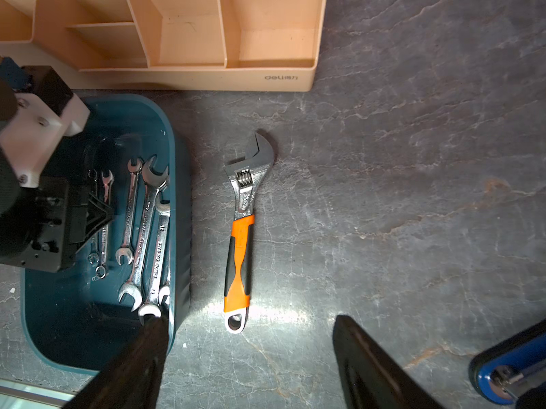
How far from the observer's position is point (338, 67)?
0.26 m

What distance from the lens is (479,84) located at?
0.820 ft

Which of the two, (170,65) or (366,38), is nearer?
(170,65)

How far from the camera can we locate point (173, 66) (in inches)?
9.00

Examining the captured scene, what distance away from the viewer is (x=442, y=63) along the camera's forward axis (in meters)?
0.25

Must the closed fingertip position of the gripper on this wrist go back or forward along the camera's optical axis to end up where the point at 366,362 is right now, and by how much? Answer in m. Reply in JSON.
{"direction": "back", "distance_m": 0.020}

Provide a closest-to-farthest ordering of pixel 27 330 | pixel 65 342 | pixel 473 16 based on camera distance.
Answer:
1. pixel 27 330
2. pixel 65 342
3. pixel 473 16

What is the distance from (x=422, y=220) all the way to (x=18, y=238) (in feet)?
1.16

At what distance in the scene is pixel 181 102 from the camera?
26.6 cm

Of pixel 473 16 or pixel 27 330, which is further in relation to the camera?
pixel 473 16

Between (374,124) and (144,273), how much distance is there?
1.002 feet

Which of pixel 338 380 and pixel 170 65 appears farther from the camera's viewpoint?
pixel 338 380

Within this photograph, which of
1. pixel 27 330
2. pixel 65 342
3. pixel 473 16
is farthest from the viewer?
pixel 473 16

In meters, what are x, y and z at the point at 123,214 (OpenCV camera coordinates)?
(-0.186, 0.012, 0.267)

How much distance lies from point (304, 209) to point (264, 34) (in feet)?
0.60

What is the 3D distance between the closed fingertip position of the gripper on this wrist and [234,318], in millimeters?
181

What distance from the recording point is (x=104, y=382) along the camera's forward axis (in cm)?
5.8

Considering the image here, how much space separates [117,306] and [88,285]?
4.5cm

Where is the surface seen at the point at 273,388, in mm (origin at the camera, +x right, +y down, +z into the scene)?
(-1, 189, 258)

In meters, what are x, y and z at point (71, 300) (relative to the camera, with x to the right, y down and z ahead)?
(-0.242, 0.107, 0.251)

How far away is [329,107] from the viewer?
0.26 m

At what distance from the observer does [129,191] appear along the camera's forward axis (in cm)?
26.4

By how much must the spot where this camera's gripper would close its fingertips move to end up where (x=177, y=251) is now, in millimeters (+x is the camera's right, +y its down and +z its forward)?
(-78, -10, 107)

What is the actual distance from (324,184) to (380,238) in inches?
2.99

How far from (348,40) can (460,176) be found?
0.569 feet

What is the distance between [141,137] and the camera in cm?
26.5

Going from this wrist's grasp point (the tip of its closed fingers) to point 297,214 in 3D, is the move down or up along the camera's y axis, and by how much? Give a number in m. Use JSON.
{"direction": "up", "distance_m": 0.040}
